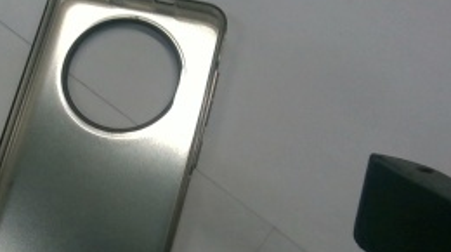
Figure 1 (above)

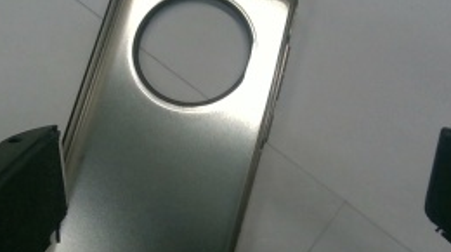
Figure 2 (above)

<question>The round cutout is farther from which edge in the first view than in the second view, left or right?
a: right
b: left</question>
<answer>a</answer>
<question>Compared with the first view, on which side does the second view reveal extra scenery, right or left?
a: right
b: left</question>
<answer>b</answer>
